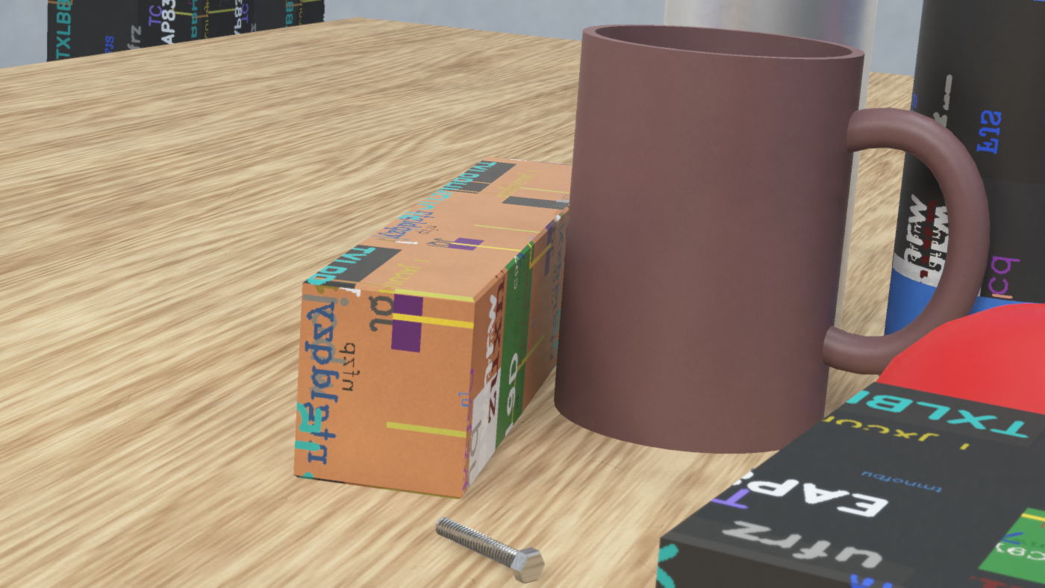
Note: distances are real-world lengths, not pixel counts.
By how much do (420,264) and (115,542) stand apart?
0.100m

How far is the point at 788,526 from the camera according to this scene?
23.6cm

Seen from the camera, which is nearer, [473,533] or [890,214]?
[473,533]

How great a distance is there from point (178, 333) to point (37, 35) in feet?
13.096

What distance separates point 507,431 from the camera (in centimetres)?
47.2

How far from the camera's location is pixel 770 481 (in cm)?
25.3

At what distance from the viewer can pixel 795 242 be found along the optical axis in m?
0.464

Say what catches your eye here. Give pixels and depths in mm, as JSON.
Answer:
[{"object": "box", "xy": [434, 333], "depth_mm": 417}]

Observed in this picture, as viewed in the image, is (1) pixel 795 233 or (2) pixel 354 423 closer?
(2) pixel 354 423

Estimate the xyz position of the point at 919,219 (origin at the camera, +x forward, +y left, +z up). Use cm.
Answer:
(49.3, -10.3, 1.9)

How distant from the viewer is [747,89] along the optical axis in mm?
450

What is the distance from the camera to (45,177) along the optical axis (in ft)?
2.496

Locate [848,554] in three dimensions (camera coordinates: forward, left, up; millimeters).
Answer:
(228, -39, -31)

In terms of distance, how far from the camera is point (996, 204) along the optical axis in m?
0.477

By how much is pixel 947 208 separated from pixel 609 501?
11.4 cm

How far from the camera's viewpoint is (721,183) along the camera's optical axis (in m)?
0.455

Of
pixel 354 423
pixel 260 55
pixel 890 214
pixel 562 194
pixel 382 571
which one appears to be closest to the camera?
pixel 382 571

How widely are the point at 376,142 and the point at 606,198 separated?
449 mm
